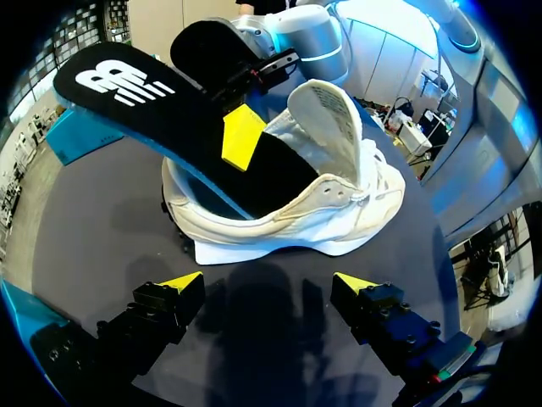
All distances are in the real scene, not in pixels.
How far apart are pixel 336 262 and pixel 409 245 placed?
5.29 inches

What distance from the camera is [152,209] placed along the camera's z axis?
213 millimetres

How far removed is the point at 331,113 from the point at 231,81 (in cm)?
9.1

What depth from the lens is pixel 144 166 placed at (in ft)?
0.832

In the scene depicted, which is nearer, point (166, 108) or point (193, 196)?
point (166, 108)

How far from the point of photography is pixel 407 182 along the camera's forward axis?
0.893 ft

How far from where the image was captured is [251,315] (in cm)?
16.0

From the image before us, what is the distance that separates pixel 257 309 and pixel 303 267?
69mm

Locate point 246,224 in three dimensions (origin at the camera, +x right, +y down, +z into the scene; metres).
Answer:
(-0.016, 0.011, 0.122)

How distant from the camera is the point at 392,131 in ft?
5.729

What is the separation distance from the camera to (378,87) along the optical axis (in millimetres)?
1690

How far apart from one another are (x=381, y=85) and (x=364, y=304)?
274.3 cm

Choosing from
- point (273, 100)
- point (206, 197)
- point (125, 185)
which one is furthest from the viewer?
point (273, 100)

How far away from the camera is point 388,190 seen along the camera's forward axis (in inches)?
6.63

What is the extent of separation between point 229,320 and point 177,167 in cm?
15.3

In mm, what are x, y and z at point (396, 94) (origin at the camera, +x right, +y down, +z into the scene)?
(1825, -1622, 1686)

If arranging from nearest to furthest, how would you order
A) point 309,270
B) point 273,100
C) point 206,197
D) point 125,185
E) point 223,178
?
point 223,178, point 206,197, point 309,270, point 125,185, point 273,100

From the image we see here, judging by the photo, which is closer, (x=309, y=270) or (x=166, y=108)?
(x=166, y=108)

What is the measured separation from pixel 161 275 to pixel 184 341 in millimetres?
82

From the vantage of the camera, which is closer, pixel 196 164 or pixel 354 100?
pixel 196 164

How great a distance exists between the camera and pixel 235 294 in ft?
0.561

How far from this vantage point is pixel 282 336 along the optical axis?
0.493 feet

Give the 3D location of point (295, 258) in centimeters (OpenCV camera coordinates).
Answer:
(2.9, 5.7, 19.5)
